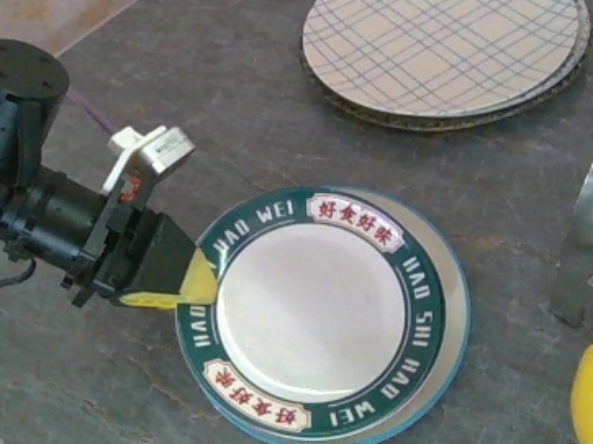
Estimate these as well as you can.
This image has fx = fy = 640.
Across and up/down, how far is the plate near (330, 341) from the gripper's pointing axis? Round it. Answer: The gripper should go 2 inches to the right and 10 inches down.
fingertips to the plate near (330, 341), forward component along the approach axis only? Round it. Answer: 11 inches.
